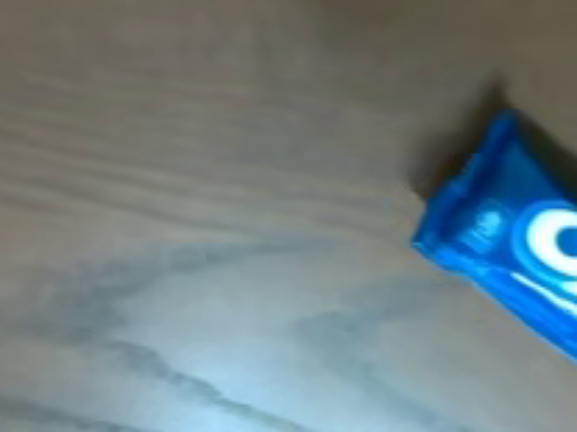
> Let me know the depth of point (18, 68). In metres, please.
The range from the camera to point (18, 68) is 0.330 m.
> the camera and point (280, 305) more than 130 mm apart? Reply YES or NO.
YES
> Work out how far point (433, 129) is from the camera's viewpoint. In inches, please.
The camera sees point (433, 129) at a depth of 12.7 in.
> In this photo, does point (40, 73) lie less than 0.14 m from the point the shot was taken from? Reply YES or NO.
NO
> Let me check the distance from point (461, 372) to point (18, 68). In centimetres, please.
A string stretched from point (461, 372) to point (18, 68) would measure 19.2 cm.
